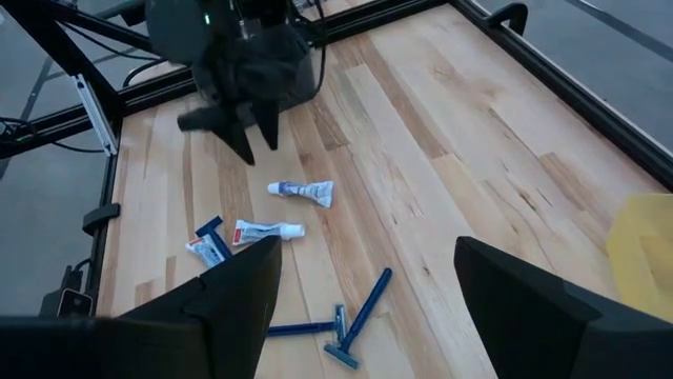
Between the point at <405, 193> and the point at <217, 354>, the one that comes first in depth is the point at <217, 354>.
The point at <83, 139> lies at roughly 0.712 m from the camera.
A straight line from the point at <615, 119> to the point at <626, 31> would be 1.944 m long.
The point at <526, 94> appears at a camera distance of 0.533 m.
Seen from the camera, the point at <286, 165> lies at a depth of 0.540 m.
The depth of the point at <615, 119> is 0.457 m.
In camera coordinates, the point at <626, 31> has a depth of 1.815 m.
